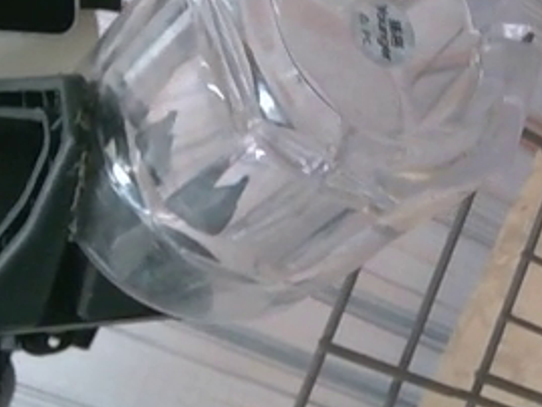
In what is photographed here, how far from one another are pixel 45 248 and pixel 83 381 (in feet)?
1.850

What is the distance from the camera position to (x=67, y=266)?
204 mm

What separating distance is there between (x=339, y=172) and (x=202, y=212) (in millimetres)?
30

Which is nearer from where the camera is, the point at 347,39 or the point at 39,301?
the point at 347,39

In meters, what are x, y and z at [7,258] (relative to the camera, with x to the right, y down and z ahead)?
(-0.061, 0.013, 0.198)

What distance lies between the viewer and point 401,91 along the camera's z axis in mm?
135

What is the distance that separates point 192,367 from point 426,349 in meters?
0.224

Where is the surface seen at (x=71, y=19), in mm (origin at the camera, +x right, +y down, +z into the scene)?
(-58, -55, 249)

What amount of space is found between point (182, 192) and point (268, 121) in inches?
1.12

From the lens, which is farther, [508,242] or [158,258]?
[508,242]

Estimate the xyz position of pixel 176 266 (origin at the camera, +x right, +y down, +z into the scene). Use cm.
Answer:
(-1.9, 1.3, 17.0)

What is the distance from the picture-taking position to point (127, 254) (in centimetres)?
17.8

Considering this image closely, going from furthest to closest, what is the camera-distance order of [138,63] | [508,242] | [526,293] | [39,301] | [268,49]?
1. [508,242]
2. [526,293]
3. [39,301]
4. [138,63]
5. [268,49]

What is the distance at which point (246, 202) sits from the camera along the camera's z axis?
143 mm

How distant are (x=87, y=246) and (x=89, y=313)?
0.028 m

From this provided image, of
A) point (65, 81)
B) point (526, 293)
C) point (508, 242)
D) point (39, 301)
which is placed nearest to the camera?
point (65, 81)

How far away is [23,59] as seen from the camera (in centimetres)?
24.7

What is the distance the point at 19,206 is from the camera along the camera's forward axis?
0.198 metres

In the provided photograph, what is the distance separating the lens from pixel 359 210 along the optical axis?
0.139 m

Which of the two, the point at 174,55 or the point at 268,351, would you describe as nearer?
the point at 174,55

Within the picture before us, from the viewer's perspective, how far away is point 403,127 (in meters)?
0.136

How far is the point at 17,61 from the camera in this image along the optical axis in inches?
9.73

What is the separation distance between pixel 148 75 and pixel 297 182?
1.49 inches
